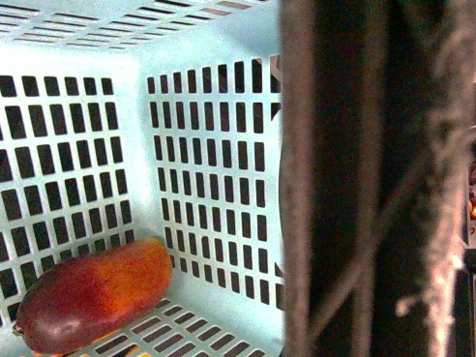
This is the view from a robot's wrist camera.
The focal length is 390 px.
(1) teleop here, will the small dark red oval mango located at (93, 295) fit between the pads at 4.5 cm open? Reply YES or NO.
Solution: NO.
(2) From where this photo was taken, how far away is the small dark red oval mango located at (93, 295)?
Solution: Around 26.6 cm.
